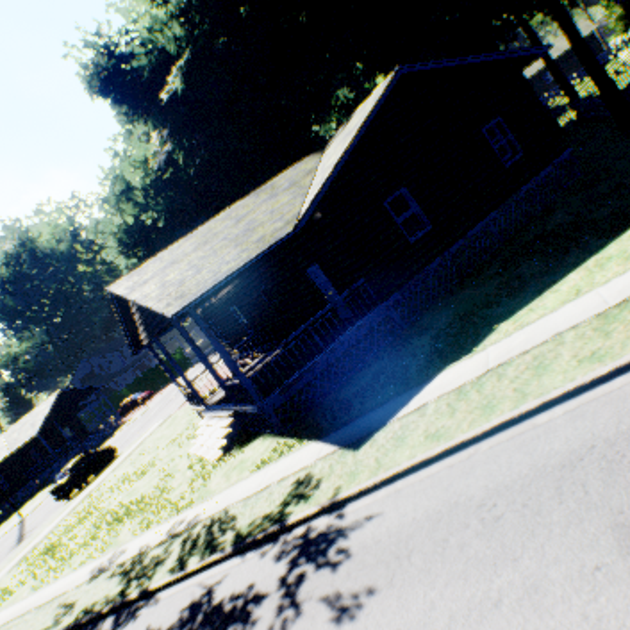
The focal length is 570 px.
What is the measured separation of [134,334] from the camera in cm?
2335

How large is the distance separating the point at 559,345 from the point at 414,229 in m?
21.6

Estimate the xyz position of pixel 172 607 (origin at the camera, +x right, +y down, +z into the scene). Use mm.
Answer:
(-2650, 5387, 10246)

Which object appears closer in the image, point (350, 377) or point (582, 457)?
point (582, 457)

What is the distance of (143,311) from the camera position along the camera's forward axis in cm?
2010

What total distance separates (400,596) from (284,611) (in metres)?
2.06

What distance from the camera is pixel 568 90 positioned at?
3764 centimetres

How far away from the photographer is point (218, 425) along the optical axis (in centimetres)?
1872

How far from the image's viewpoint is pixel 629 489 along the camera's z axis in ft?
19.4

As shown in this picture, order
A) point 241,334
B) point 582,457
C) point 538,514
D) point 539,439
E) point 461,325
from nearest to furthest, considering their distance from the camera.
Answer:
point 538,514 → point 582,457 → point 539,439 → point 461,325 → point 241,334

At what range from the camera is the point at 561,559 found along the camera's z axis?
5.61 meters

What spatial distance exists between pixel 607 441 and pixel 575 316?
396 cm

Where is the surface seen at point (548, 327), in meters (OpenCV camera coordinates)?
(4.22, 0.25, 10.64)

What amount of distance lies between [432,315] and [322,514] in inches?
348

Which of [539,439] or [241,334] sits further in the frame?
[241,334]

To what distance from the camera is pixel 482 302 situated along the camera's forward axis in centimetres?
1510

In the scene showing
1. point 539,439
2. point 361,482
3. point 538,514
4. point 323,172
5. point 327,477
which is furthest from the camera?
point 323,172

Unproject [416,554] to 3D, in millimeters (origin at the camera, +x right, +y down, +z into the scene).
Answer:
(1242, 2988, 7119)

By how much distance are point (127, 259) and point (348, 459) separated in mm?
31219

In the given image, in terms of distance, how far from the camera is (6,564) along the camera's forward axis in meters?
25.6

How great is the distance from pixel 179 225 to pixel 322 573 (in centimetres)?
3136

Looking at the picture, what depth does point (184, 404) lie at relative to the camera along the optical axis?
38.4 meters
